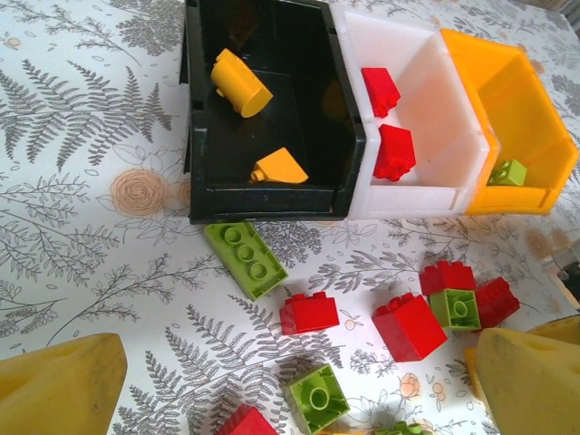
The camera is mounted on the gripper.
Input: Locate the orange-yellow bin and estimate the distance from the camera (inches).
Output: x=544, y=136, 14.2 inches
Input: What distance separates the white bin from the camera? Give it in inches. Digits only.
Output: 11.6
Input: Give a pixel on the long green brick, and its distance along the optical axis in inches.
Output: x=246, y=258, 10.2 inches
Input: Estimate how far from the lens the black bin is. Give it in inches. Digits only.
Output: 10.0
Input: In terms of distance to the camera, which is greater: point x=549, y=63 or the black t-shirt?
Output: not in view
